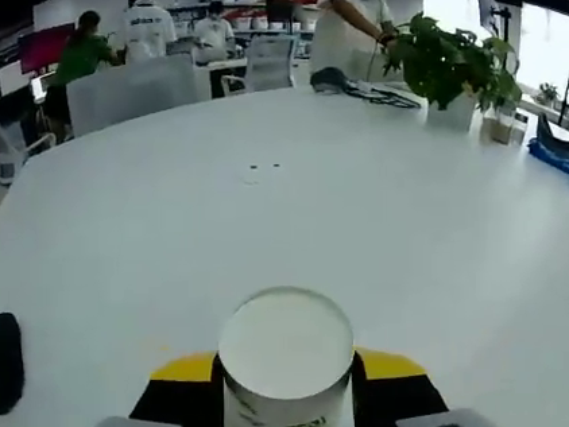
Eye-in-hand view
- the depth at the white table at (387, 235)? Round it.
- 0.28 m.
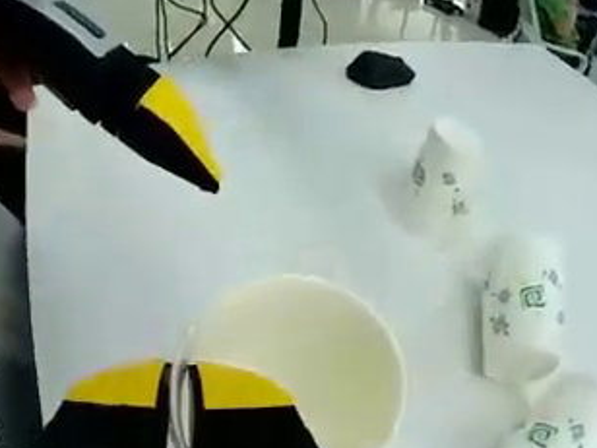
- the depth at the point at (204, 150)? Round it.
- 0.16 m.
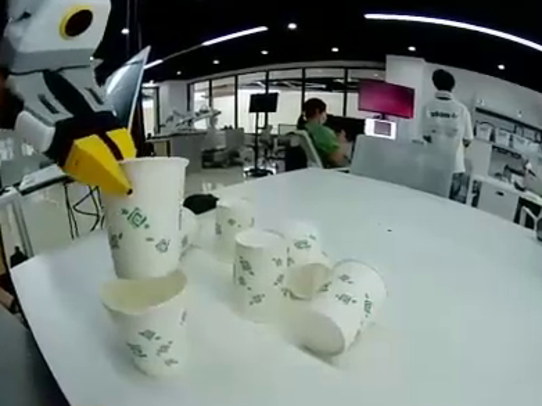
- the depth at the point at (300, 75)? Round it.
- 5.49 m.
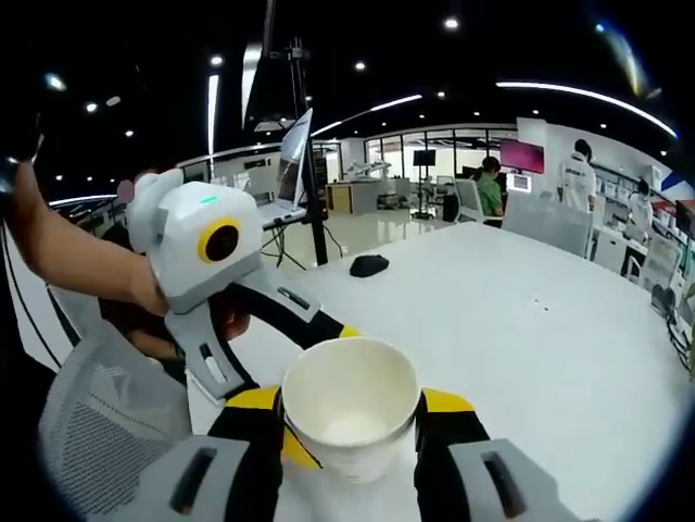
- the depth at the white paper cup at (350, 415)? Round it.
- 0.12 m.
